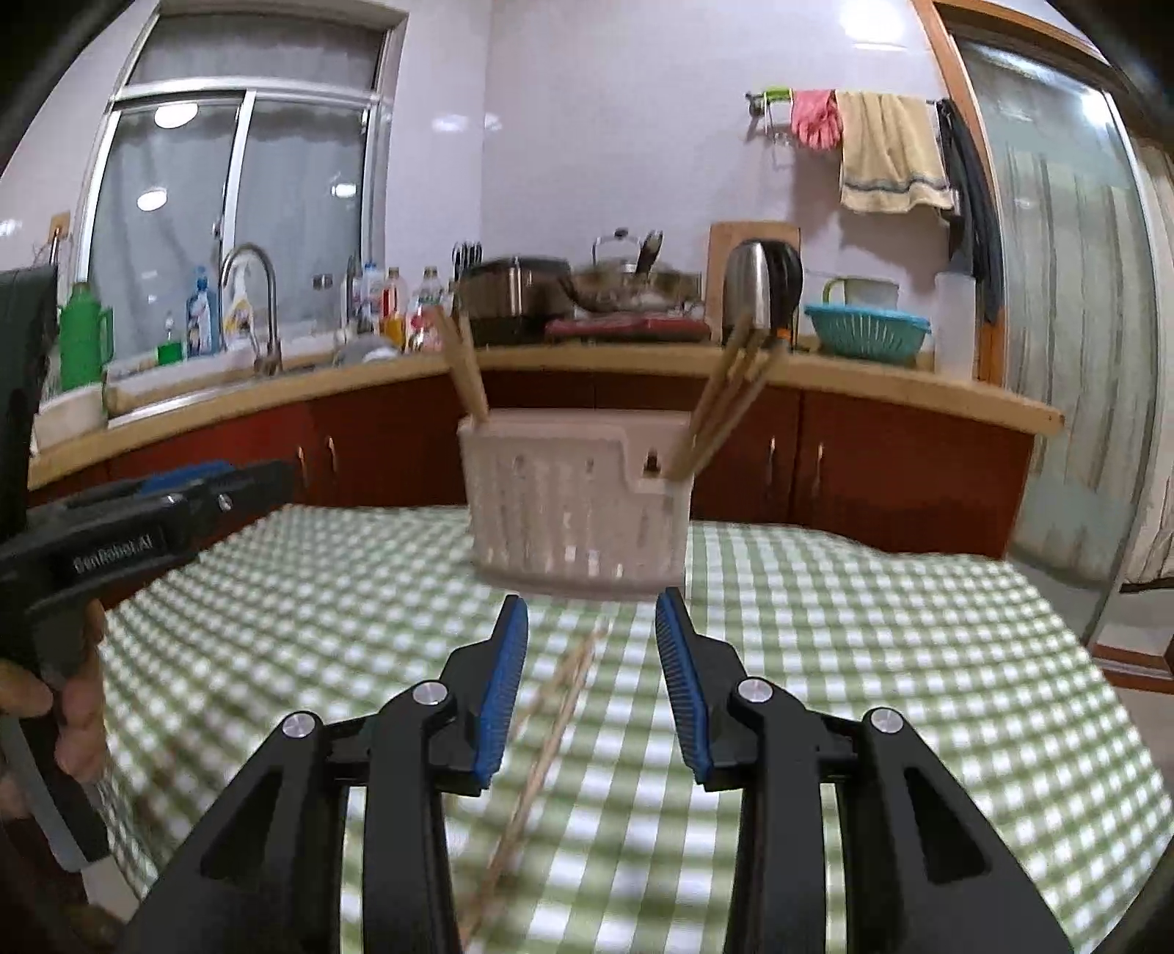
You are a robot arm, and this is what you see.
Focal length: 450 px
Prompt: If x-coordinates increased from the right edge toward the left edge, would the sink tap have a higher x-coordinate than the kettle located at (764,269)?
Options: no | yes
Response: yes

Prompt: If you trim the photo inward from its left edge, which gets cut off first, the sink tap or the kettle?
Options: the sink tap | the kettle
Response: the sink tap

